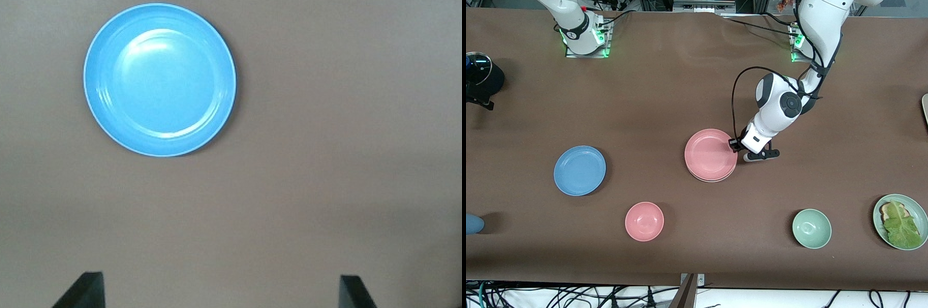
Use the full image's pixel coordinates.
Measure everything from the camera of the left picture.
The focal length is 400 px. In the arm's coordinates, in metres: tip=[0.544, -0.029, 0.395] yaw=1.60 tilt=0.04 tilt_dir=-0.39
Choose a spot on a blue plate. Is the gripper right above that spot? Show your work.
Blue plate: at (159, 79)
Going straight down, the gripper lands at: (246, 137)
Gap right in the image ≈ -0.117 m
Gap up in the image ≈ 0.079 m
Image right, in the arm's axes = (cos(yaw), sin(yaw)) = (cos(1.60), sin(1.60)) = (-0.029, 1.000)
Image up, in the arm's axes = (-sin(yaw), cos(yaw)) = (-1.000, -0.029)
Move = gap right · image right + gap up · image up = -0.117 · (-0.029, 1.000) + 0.079 · (-1.000, -0.029) = (-0.076, -0.119) m
New position = tip + move = (0.544, -0.029) + (-0.076, -0.119) = (0.468, -0.148) m
Distance to move = √((-0.076)² + (-0.119)²) = 0.141 m
Lined up (within 0.02 m)? 0.141 ≥ 0.02, so no
